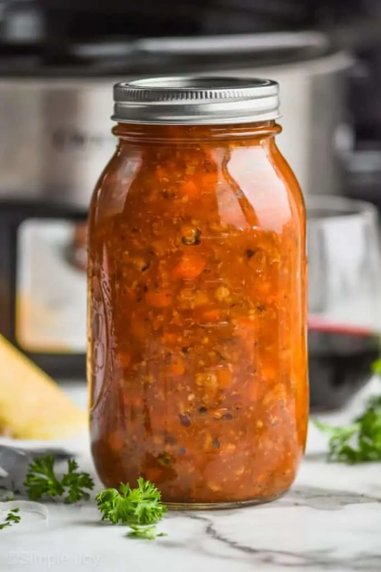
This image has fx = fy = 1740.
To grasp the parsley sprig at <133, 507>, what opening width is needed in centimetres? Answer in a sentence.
The span of the parsley sprig at <133, 507> from edge to edge is 2.9cm.
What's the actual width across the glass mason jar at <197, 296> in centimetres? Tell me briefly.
In reality, the glass mason jar at <197, 296> is 9.0cm wide.
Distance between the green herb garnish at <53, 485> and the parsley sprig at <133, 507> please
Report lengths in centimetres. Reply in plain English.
Straight-line distance, the green herb garnish at <53, 485> to the parsley sprig at <133, 507>: 5.4cm.
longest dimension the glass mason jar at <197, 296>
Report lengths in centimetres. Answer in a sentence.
From one end to the other, the glass mason jar at <197, 296> is roughly 18.1cm.
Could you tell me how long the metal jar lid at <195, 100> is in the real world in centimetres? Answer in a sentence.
The object referred to as the metal jar lid at <195, 100> is roughly 6.9cm long.
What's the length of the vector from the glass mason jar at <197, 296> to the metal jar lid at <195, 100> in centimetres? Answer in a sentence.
The Euclidean distance from the glass mason jar at <197, 296> to the metal jar lid at <195, 100> measures 8.2cm.
